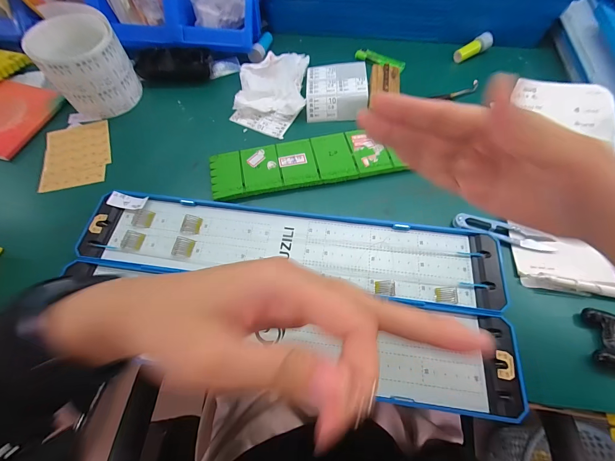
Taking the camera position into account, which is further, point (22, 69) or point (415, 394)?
point (22, 69)

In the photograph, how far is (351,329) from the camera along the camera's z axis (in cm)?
11.2

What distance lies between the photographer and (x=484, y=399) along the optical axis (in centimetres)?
25.6

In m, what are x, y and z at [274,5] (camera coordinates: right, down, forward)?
(-0.054, -0.365, 0.481)

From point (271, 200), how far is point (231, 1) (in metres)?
0.331

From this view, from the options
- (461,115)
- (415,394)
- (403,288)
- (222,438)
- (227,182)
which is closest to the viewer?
(461,115)

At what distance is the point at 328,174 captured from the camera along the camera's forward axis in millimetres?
363

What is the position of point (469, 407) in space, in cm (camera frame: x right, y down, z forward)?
(13.9, 15.1, 25.4)

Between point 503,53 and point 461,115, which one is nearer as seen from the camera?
point 461,115

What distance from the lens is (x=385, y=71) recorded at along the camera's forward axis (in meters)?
0.423

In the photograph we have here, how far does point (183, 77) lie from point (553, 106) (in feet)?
1.634

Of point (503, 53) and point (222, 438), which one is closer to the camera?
point (222, 438)

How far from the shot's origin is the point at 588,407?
261 mm

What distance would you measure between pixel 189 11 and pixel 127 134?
227mm

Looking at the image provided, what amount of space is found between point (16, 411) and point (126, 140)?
1.089ft

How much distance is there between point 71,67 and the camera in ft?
1.178

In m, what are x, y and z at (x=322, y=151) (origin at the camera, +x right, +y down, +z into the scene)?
(0.019, -0.100, 0.378)

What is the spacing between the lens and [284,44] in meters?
0.504

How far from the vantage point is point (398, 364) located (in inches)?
10.63

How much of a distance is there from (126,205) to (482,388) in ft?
1.353

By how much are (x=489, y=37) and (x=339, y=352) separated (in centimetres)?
57.3

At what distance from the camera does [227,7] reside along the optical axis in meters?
0.452

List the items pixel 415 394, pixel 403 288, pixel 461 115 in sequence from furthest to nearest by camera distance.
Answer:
pixel 403 288, pixel 415 394, pixel 461 115
